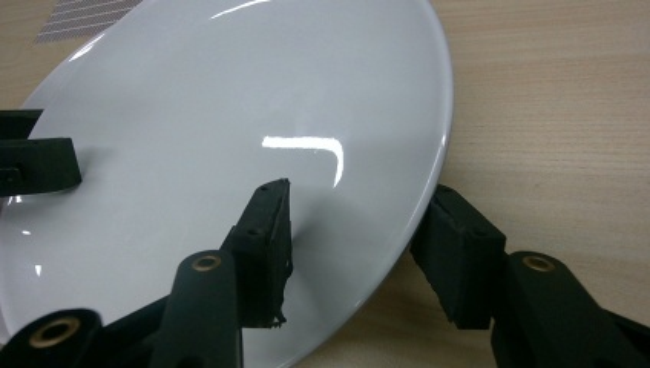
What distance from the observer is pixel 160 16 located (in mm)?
181

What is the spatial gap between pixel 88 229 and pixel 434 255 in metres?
0.149

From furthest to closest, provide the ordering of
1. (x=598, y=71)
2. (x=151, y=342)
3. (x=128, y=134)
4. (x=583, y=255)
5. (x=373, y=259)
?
(x=128, y=134)
(x=598, y=71)
(x=583, y=255)
(x=373, y=259)
(x=151, y=342)

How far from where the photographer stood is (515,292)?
0.202ft

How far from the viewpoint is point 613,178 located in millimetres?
114

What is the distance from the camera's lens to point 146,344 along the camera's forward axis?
2.38 inches

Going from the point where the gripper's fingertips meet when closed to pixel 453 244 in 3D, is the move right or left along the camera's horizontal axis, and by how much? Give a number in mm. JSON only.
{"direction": "right", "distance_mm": 19}

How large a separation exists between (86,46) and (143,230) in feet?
0.381

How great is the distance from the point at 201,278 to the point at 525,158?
0.399 ft

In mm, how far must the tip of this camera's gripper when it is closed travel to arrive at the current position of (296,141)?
32

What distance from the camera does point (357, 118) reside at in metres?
0.108

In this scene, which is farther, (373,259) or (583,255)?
(583,255)

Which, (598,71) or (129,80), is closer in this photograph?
(598,71)

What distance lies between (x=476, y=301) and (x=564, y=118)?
0.317 feet

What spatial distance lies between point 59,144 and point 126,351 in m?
0.114

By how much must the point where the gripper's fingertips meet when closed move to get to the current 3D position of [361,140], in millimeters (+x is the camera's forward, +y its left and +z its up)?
(-10, -2, 20)

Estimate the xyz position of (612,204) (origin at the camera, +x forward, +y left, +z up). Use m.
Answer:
(0.112, -0.097, -0.007)

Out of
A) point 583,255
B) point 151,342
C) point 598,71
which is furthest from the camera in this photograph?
point 598,71

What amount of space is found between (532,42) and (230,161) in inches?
5.53

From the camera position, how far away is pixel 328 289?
0.284ft

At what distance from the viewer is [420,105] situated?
0.309ft

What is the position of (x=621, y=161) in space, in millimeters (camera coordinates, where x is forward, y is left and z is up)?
(115, -104, 8)

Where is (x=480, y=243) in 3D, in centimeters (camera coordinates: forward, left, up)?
(6.8, -3.2, -1.2)

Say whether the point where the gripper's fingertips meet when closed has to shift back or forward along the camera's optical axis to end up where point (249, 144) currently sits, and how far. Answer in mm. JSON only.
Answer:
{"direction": "forward", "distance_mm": 30}

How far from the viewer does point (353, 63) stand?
120 millimetres

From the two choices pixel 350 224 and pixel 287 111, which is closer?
pixel 350 224

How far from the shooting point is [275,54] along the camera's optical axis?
153mm
